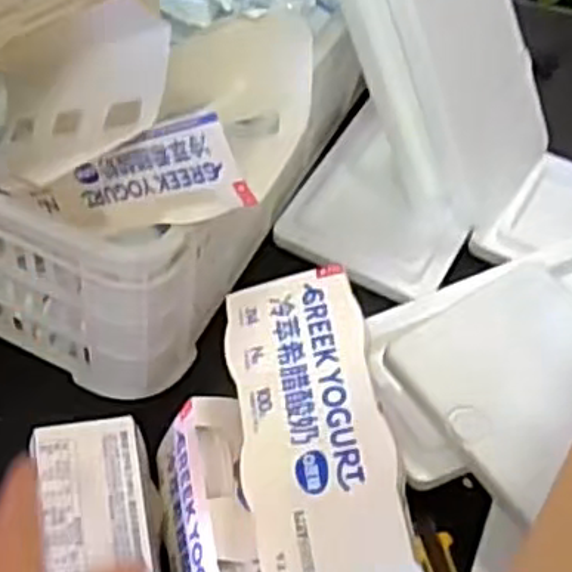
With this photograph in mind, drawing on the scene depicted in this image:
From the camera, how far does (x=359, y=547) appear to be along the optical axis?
454 mm

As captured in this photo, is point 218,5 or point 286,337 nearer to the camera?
point 286,337

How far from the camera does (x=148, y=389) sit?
0.64 meters

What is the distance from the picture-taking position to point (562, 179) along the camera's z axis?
2.691ft

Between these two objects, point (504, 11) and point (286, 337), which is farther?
point (504, 11)

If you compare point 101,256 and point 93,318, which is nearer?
point 101,256

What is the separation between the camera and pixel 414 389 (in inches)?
24.23

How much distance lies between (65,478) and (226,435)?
109 millimetres

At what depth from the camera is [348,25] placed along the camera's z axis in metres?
0.68

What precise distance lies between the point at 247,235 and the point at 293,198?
8.3 centimetres

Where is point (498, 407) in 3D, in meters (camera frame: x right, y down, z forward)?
(0.141, 0.081, 0.600)

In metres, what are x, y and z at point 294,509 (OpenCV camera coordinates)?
(0.005, 0.121, 0.473)

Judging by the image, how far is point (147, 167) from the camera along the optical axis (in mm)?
516

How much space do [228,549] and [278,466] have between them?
5.8 centimetres

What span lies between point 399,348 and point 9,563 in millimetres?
335

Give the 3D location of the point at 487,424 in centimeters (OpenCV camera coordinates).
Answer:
(13.2, 9.2, 59.4)

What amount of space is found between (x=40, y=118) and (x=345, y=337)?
0.30 meters

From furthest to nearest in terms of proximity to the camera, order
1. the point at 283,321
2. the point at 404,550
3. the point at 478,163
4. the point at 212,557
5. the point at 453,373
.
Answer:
the point at 478,163 → the point at 453,373 → the point at 283,321 → the point at 212,557 → the point at 404,550

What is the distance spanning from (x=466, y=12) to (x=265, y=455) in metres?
0.42

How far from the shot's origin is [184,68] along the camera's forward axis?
57.1cm

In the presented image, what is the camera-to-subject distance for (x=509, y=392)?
0.61m

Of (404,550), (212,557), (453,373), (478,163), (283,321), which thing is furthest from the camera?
(478,163)

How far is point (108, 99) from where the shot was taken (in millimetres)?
565
